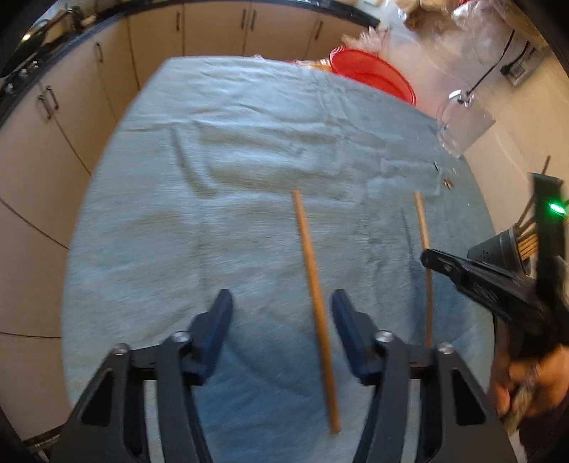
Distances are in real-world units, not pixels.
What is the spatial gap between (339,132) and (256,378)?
302mm

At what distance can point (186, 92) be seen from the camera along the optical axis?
241 millimetres

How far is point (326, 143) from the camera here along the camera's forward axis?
0.834 feet

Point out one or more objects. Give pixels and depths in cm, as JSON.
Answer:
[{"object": "blue towel", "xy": [213, 178], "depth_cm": 20.0}, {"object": "chopstick", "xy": [423, 228], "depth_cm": 24.4}]

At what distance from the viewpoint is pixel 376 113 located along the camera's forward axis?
0.322 metres

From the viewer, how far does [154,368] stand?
0.199ft

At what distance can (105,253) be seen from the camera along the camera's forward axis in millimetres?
148

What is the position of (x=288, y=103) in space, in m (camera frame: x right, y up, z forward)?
(0.008, 0.193, 0.272)

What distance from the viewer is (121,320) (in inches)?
5.25

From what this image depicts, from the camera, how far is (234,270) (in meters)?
0.174

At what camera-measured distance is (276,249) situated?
189mm

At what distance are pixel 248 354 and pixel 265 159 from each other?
0.188 metres

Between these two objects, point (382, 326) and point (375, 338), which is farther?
point (382, 326)

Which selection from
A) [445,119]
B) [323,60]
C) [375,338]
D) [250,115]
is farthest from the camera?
[323,60]

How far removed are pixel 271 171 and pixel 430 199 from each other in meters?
0.240

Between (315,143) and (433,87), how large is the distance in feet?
2.439

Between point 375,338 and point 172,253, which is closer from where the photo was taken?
point 375,338

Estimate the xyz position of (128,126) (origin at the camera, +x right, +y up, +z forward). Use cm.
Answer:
(-19.6, 14.1, 20.0)
